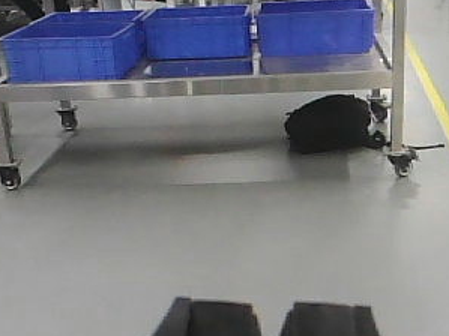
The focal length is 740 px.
Taking min over x of the image's centre point and the small blue crate at pixel (87, 44), which would be picked, the centre or the object? The object
Would you need to add to the small blue crate at pixel (87, 44)'s x-coordinate to reach the centre's x? Yes
